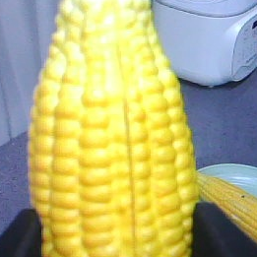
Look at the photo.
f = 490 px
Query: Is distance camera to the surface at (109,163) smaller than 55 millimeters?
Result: No
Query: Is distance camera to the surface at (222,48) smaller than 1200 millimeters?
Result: Yes
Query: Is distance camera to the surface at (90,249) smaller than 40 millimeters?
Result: No
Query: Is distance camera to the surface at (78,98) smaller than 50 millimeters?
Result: No
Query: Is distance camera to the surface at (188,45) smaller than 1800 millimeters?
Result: Yes
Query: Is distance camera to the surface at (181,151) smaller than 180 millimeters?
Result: Yes
